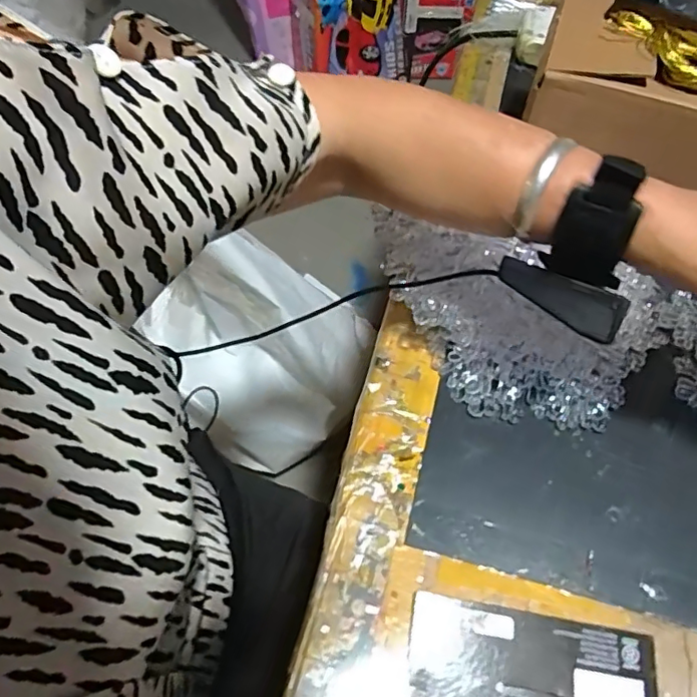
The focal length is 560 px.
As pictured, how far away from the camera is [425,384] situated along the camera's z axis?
1.308 feet

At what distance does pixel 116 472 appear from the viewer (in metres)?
0.234

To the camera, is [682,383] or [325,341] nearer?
[682,383]

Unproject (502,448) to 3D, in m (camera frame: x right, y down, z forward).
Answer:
(0.102, 0.064, 0.373)

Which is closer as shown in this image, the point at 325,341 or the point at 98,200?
the point at 98,200

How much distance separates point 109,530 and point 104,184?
13.4 cm

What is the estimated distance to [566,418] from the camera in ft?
1.237

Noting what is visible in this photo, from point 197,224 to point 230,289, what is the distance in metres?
0.635

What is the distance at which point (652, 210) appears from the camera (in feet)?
0.832

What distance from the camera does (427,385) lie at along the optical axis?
398 mm

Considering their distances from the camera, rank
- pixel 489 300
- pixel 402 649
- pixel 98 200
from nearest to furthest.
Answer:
pixel 98 200 → pixel 402 649 → pixel 489 300

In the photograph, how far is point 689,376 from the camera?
398mm

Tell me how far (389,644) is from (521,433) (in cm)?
14.8

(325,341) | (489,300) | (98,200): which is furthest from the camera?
(325,341)

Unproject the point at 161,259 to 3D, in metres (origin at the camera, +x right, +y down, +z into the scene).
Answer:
(-0.078, -0.039, 0.239)

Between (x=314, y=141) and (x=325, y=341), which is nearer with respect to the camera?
(x=314, y=141)

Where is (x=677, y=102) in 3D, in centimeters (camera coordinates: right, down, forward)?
(23.6, -17.7, 37.2)

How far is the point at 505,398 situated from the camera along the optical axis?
383mm

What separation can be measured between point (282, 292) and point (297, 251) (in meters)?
0.499

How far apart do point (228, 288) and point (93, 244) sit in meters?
0.656

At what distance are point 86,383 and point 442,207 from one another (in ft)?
0.631

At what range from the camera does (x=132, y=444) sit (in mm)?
230

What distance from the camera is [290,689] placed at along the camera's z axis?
0.311 meters
